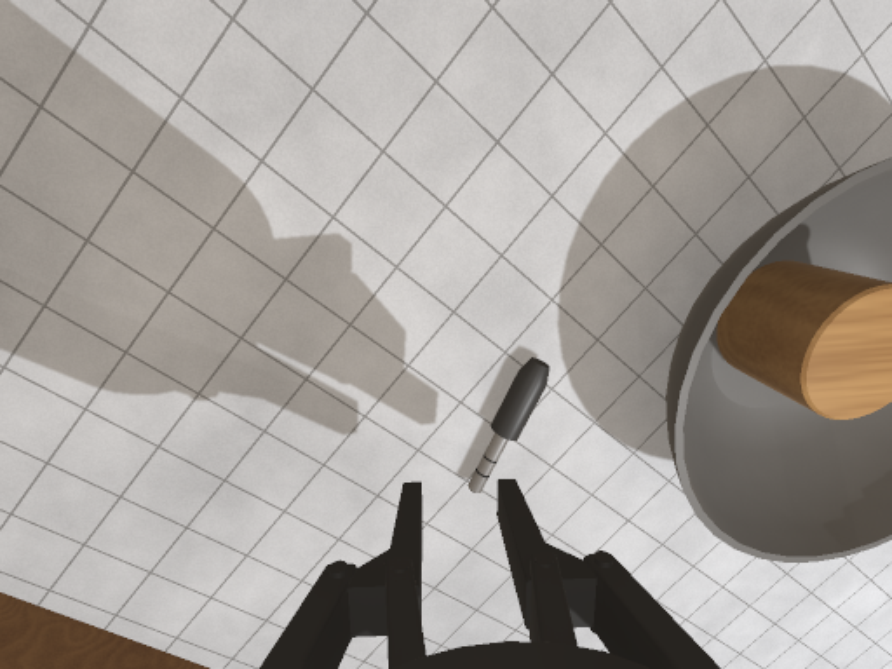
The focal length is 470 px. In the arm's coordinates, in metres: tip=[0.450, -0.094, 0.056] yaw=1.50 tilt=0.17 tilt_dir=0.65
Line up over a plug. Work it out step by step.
Plug: at (511, 417)
Where the gripper would land: (443, 440)
Error right in the picture: about 0.025 m
Error up in the picture: about 0.015 m
Picture right, in the arm's axes = (cos(yaw), sin(yaw)) = (cos(1.50), sin(1.50)) = (0.071, 0.997)
Picture up, in the arm's axes = (-sin(yaw), cos(yaw)) = (-0.997, 0.071)
Move = error right * picture right + error up * picture up = 0.025 * (0.071, 0.997) + 0.015 * (-0.997, 0.071) = (-0.013, 0.026) m
Target = tip + move = (0.450, -0.094) + (-0.013, 0.026) = (0.437, -0.068) m
Length of the move = sqrt((-0.013)^2 + 0.026^2) = 0.029 m
Lined up before moving (within 0.02 m)? 0.029 >= 0.02, so no
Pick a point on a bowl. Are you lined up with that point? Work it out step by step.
Bowl: at (758, 436)
Where the gripper would land: (443, 440)
Error right in the picture: about 0.144 m
Error up in the picture: about -0.008 m
Picture right, in the arm's axes = (cos(yaw), sin(yaw)) = (cos(1.50), sin(1.50)) = (0.071, 0.997)
Picture up, in the arm's axes = (-sin(yaw), cos(yaw)) = (-0.997, 0.071)
Move = error right * picture right + error up * picture up = 0.144 * (0.071, 0.997) + (-0.008) * (-0.997, 0.071) = (0.018, 0.143) m
Target = tip + move = (0.450, -0.094) + (0.018, 0.143) = (0.468, 0.049) m
Length of the move = sqrt(0.018^2 + 0.143^2) = 0.144 m
Lined up (within 0.02 m)? 0.144 >= 0.02, so no
